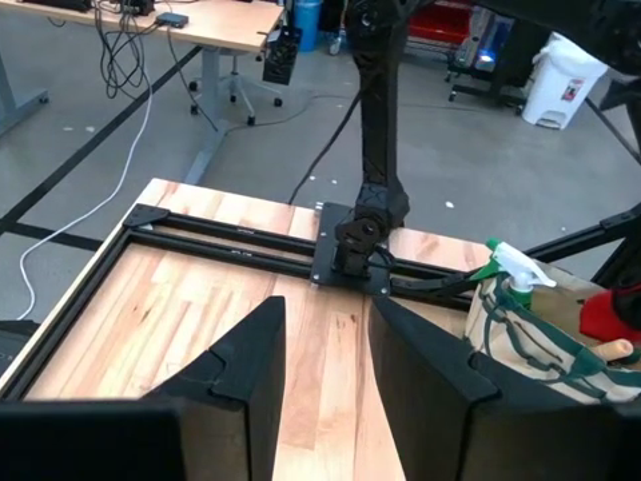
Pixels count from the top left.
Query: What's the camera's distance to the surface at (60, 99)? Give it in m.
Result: Maybe 2.707 m.
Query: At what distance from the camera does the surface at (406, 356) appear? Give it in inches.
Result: 3.2 in or so.
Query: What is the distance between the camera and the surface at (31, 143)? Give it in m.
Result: Close to 2.288 m.
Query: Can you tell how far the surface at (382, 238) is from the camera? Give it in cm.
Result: I'd estimate 62.2 cm.
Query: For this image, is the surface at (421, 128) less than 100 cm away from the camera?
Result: No.
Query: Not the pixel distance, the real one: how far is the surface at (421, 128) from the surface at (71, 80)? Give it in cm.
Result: Approximately 252.5 cm.
